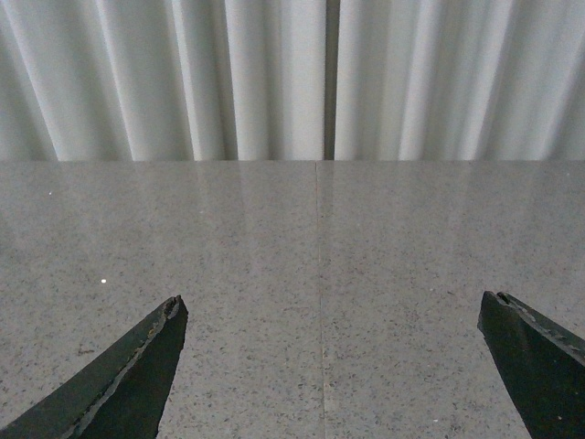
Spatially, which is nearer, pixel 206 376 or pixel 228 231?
pixel 206 376

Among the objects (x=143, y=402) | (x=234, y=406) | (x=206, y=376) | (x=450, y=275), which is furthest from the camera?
(x=450, y=275)

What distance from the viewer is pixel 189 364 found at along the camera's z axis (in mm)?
279

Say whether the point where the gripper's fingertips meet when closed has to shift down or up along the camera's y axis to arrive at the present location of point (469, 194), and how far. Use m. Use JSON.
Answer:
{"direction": "up", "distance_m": 0.066}

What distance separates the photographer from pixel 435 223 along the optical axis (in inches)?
18.32

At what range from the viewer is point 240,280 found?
0.368 m

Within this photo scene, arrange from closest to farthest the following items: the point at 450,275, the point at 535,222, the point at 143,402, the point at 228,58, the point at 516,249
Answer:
1. the point at 143,402
2. the point at 450,275
3. the point at 516,249
4. the point at 535,222
5. the point at 228,58

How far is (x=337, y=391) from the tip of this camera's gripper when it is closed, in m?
0.187

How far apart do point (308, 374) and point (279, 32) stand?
534 mm

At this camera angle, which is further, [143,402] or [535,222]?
[535,222]

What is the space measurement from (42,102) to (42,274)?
391 millimetres

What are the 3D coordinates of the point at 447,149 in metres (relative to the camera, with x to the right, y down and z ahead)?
(0.296, -0.142, 0.694)

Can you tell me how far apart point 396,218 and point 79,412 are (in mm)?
452

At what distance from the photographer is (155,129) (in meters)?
0.671

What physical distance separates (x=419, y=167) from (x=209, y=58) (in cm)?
40.1

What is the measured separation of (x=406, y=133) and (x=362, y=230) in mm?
296

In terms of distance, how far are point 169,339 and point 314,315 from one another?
0.814 ft

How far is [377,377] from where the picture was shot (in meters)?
0.268

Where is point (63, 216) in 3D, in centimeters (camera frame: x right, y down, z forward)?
(-30.9, -1.0, 48.7)

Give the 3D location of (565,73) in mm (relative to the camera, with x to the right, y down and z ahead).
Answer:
(450, -248, 596)

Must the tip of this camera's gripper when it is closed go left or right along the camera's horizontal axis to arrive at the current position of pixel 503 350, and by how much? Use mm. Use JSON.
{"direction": "right", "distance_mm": 45}

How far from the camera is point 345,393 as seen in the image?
257mm

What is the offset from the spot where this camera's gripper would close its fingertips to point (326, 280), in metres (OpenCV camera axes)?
(0.026, 0.034, 0.267)

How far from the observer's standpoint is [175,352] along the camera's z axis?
92mm

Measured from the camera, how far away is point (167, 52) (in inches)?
24.47

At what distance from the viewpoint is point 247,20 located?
22.26 inches

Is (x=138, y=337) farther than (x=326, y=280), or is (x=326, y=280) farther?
(x=326, y=280)
